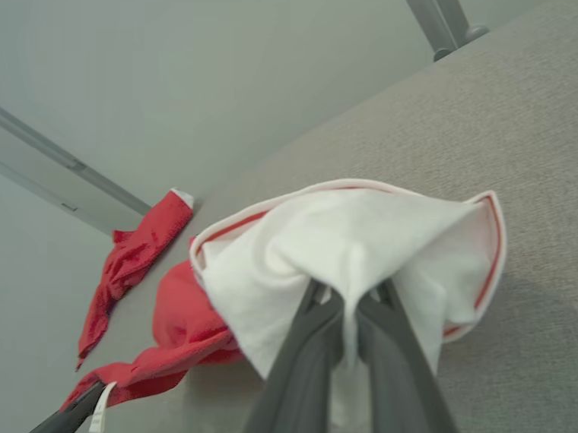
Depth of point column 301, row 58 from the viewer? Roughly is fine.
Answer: Approximately 0.76 meters.
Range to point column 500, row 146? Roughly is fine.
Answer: Approximately 0.27 meters.
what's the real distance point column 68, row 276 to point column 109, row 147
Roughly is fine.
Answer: Approximately 0.36 meters.
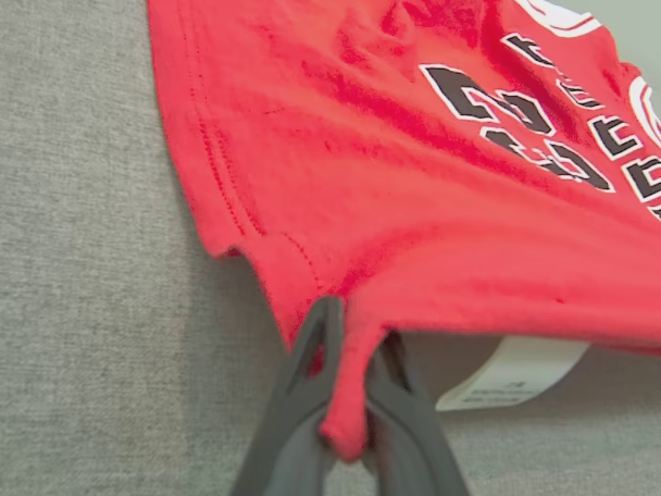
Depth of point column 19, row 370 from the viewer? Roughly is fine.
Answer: Approximately 0.13 meters.
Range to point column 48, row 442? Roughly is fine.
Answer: Approximately 0.12 meters.
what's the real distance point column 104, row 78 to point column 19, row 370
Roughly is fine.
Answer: Approximately 0.10 meters.
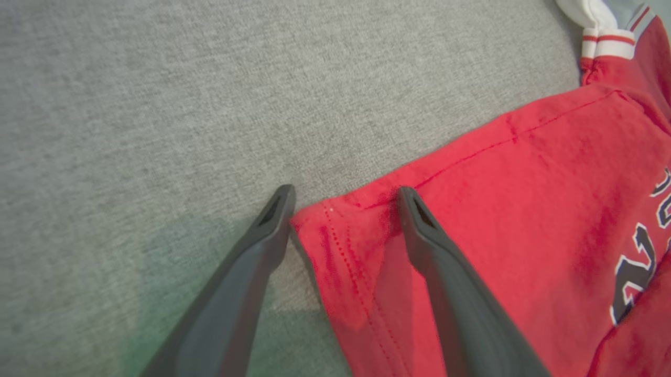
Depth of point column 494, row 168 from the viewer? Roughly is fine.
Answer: Approximately 0.12 meters.
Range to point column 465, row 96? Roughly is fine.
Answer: Approximately 0.13 meters.
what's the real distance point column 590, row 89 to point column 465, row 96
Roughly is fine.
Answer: Approximately 0.10 meters.
